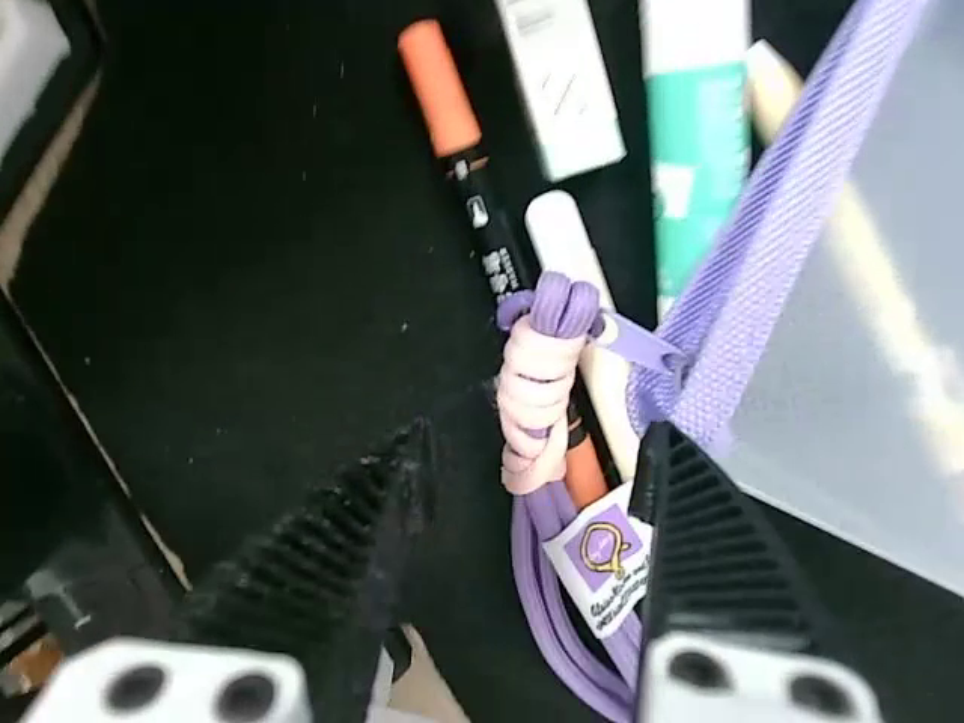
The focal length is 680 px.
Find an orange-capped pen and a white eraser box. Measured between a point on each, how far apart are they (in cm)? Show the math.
Orange-capped pen: pixel (454, 127), depth ≈ 14.0 cm
White eraser box: pixel (561, 77), depth ≈ 13.5 cm
Offset in the image plane ≈ 2.3 cm
Depth offset = 14.0 - 13.5 = 0.5 cm
Distance = √(offset in the image plane² + depth offset²) = √(2.3² + 0.5²) = 2.4 cm
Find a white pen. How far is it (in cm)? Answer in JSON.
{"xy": [565, 243], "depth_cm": 15.0}
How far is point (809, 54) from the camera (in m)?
0.148
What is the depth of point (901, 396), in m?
0.169
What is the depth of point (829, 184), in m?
0.126
